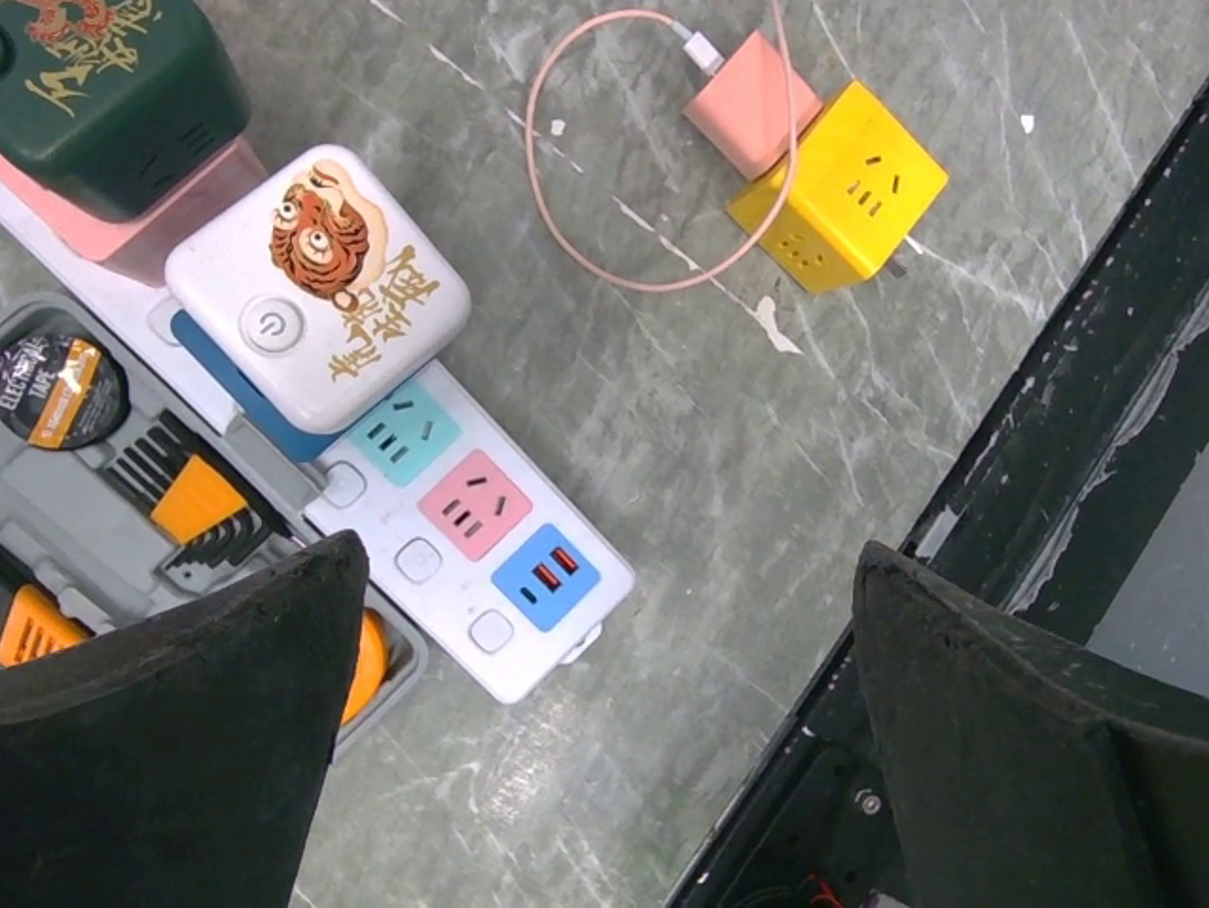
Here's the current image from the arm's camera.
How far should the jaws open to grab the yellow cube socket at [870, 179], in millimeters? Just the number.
53

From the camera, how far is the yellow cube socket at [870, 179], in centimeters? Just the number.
33.3

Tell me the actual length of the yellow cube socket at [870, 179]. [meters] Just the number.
0.075

